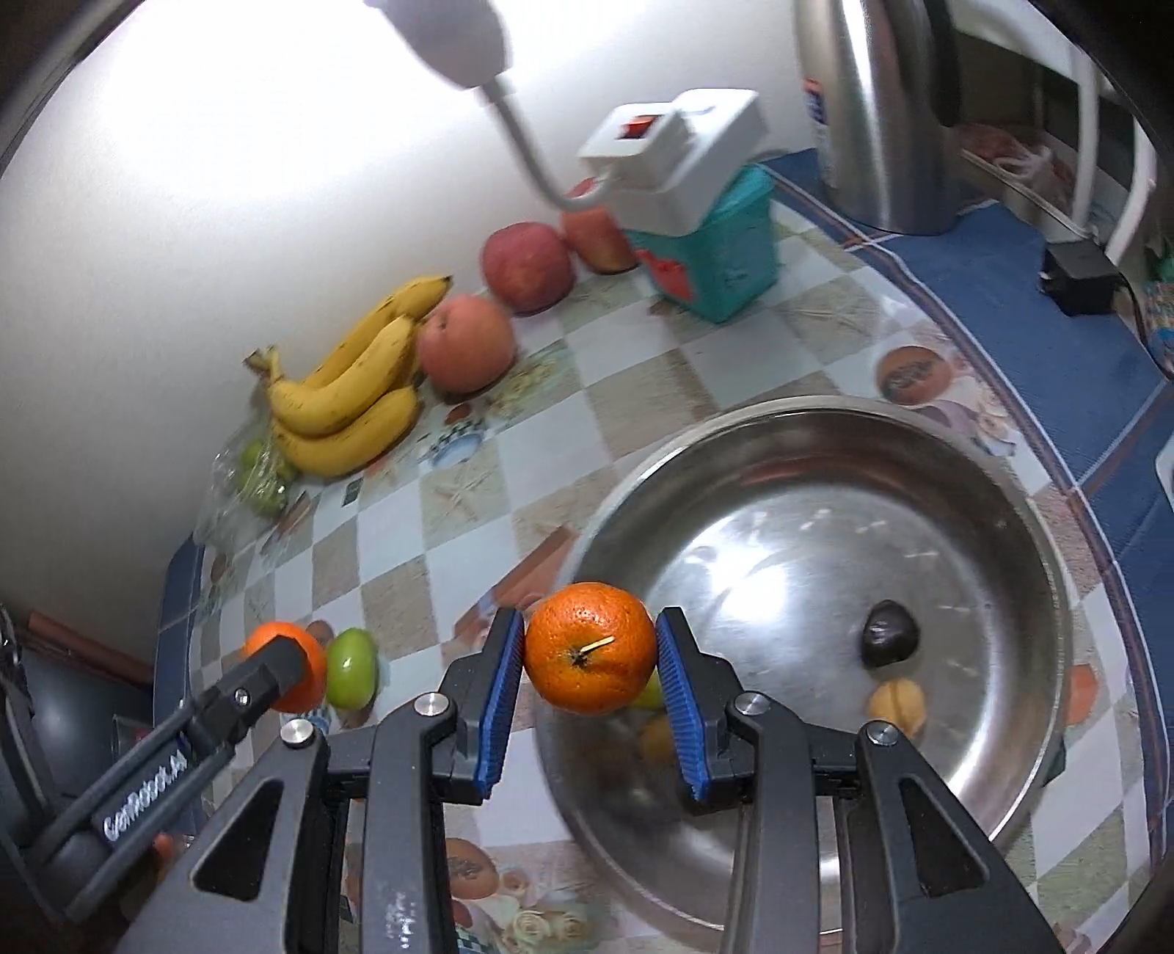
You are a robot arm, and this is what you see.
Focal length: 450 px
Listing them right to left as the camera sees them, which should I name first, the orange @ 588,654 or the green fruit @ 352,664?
the orange
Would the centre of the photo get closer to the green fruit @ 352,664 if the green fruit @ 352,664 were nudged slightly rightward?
yes
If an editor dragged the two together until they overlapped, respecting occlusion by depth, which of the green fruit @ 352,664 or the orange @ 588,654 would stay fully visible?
the orange
